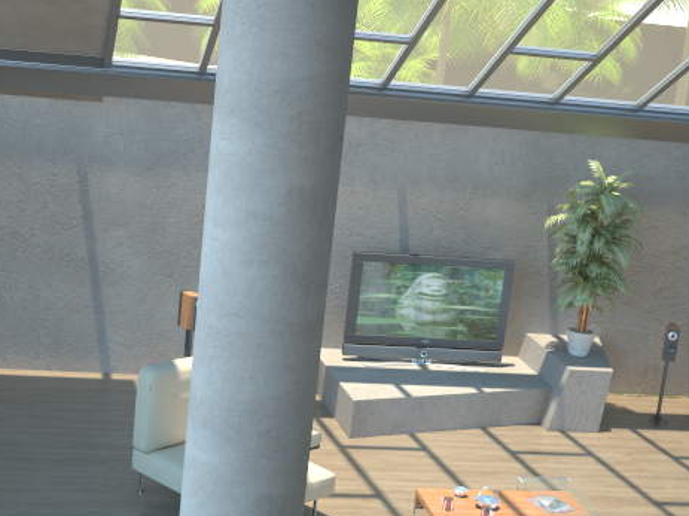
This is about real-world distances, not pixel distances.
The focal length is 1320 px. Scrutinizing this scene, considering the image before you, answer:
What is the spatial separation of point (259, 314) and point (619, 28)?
707 centimetres

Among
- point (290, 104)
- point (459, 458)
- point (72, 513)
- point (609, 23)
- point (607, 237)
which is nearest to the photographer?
point (290, 104)

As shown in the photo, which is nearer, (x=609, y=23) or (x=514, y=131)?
(x=609, y=23)

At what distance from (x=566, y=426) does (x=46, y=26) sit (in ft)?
19.3

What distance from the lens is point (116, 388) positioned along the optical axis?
1203 cm

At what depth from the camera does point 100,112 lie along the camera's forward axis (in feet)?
39.0

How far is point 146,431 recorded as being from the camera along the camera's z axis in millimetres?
9443

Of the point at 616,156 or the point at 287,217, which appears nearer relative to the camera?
the point at 287,217

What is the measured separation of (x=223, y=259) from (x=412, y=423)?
8.15 m

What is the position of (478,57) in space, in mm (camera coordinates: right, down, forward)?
(1061, -1595, 10601)

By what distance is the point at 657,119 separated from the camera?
38.4 feet

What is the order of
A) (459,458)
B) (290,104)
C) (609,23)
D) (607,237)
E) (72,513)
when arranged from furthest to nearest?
(607,237) → (459,458) → (609,23) → (72,513) → (290,104)

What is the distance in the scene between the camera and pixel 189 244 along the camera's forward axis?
1234 cm

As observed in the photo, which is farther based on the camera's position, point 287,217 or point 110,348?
point 110,348

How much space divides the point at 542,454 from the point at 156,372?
12.7ft

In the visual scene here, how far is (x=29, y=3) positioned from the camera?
970 centimetres

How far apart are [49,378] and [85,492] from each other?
2.69 metres

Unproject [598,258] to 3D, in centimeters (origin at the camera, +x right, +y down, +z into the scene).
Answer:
(236, 0, 1236)

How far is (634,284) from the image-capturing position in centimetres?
1338

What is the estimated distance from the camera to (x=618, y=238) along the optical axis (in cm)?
1236

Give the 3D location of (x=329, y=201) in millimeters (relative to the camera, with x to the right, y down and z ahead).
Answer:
(-43, -161, 3769)

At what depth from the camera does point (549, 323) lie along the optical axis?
13.3 metres

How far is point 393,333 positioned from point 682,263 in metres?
3.13
